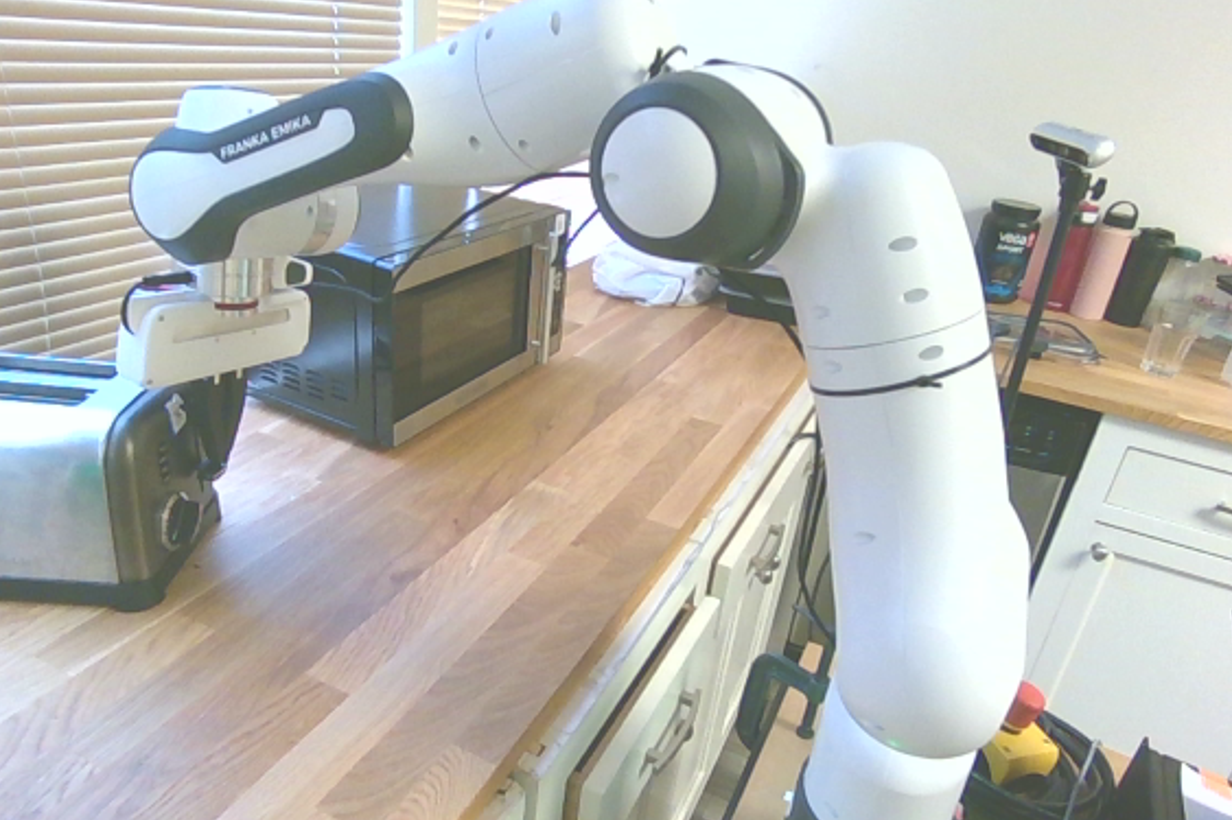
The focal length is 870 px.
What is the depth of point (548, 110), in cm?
54.5
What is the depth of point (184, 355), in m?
0.771
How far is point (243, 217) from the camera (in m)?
0.626
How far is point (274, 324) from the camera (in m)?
0.860
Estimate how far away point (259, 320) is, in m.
0.843
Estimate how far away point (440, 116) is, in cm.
56.8
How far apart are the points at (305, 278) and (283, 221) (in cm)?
18.5
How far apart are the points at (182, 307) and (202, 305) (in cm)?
2.1
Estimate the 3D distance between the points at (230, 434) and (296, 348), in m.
0.109
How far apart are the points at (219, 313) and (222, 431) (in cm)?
12.3
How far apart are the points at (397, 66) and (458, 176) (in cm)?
7.9
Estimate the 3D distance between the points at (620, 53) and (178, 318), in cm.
46.5
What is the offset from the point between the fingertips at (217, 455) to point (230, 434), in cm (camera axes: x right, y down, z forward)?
1.6, -2.2, -0.8
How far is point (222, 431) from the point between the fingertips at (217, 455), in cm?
3.3
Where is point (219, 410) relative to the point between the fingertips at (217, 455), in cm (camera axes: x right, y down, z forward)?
1.6, -4.6, -3.0
